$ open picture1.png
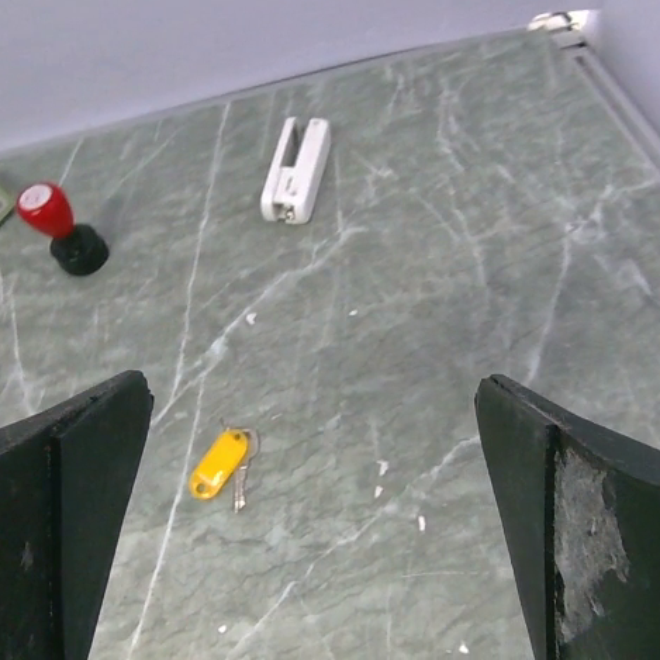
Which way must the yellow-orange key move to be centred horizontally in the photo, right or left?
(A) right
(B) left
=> A
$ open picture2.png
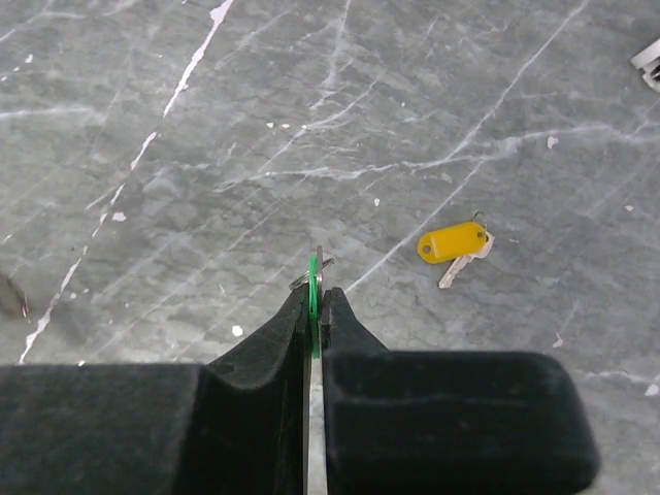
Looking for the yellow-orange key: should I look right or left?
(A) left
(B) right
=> B
